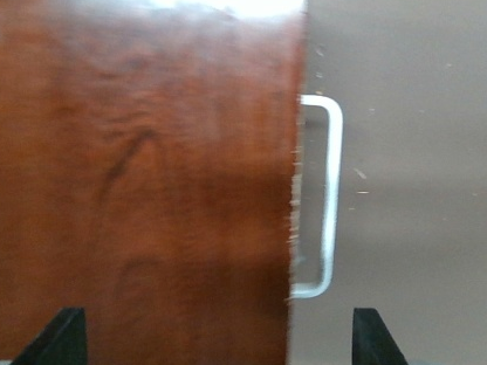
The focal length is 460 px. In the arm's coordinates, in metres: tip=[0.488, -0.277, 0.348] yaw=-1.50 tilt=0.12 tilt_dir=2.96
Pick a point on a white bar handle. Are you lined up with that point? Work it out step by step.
White bar handle: at (327, 250)
Going straight down, the gripper lands at: (238, 201)
Error right in the picture ~ 0.089 m
Error up in the picture ~ -0.128 m
Picture right, in the arm's axes = (cos(yaw), sin(yaw)) = (cos(-1.50), sin(-1.50)) = (0.071, -0.997)
Picture up, in the arm's axes = (-sin(yaw), cos(yaw)) = (0.997, 0.071)
Move = error right * picture right + error up * picture up = 0.089 * (0.071, -0.997) + (-0.128) * (0.997, 0.071) = (-0.121, -0.098) m
New position = tip + move = (0.488, -0.277) + (-0.121, -0.098) = (0.367, -0.375) m
Distance to move = sqrt((-0.121)**2 + (-0.098)**2) = 0.156 m
Lined up (within 0.02 m)? 0.156 >= 0.02, so no
